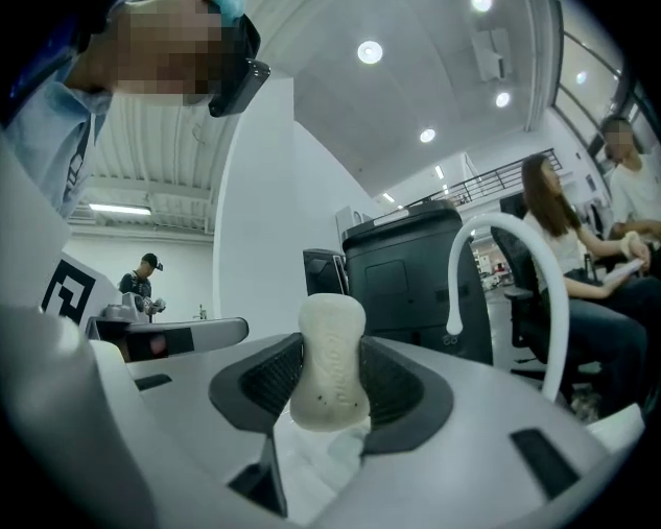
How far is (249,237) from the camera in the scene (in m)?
0.381

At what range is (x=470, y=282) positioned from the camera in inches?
16.17

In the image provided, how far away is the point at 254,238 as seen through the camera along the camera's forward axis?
39.2 centimetres

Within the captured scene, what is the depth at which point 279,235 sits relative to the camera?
455 mm

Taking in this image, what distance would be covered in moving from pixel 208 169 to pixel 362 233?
7.618 feet

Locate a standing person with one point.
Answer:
(140,281)

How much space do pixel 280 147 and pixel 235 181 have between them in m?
0.275

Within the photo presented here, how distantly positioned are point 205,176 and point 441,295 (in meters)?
2.841

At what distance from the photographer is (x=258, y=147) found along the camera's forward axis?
0.444 metres

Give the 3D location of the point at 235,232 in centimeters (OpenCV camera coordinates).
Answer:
(-23.8, -8.0, 35.6)

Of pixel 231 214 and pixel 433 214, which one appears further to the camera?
pixel 433 214

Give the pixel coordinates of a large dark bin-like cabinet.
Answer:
(407,273)

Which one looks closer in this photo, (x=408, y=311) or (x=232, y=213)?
(x=232, y=213)

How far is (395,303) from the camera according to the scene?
564mm

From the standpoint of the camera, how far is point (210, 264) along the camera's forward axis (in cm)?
320.6

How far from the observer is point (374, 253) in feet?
2.101

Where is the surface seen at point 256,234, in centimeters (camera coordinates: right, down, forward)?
(-20.0, -8.1, 39.9)

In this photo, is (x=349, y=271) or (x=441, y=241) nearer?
(x=441, y=241)

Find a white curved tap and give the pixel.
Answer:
(553, 293)

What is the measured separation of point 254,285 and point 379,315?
1.551ft
